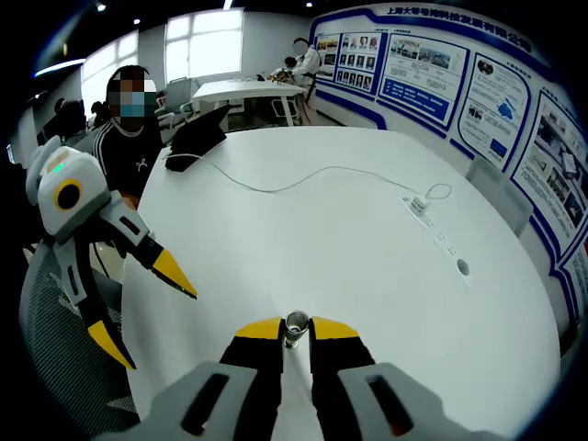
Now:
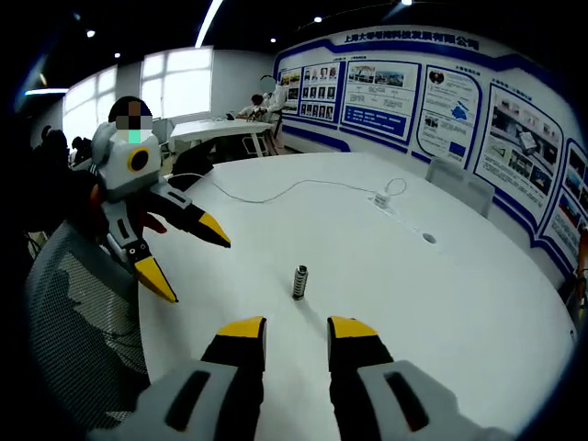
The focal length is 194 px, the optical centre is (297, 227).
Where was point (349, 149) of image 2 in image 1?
[385, 125]
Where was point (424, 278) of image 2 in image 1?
[445, 328]
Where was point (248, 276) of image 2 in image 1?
[238, 306]
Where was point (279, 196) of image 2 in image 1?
[297, 185]
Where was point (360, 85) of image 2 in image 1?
[402, 60]
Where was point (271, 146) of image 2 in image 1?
[302, 110]
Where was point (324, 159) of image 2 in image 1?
[358, 138]
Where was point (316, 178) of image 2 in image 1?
[345, 163]
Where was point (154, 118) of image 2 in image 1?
[180, 78]
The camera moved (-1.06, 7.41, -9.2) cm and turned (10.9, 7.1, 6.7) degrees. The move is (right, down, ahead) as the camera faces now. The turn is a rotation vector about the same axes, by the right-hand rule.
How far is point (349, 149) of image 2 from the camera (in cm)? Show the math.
Match in image 1: (385, 125)
Lens distortion: too large to triangulate
Depth ≈ 265.3 cm
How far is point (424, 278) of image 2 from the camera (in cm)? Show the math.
Match in image 1: (445, 328)
Lens distortion: too large to triangulate
Depth ≈ 29.5 cm
